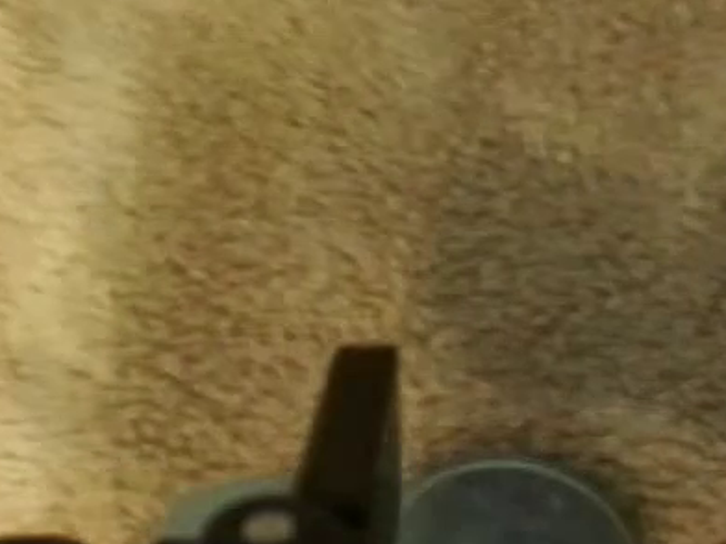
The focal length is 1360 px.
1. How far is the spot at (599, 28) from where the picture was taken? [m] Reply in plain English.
That's 0.206 m.
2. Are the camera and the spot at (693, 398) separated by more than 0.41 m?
No.
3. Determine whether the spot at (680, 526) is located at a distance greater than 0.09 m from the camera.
Yes.
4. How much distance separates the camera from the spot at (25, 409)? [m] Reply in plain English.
Roughly 0.209 m.
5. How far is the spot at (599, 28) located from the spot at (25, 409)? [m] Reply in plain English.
That's roughly 0.104 m.
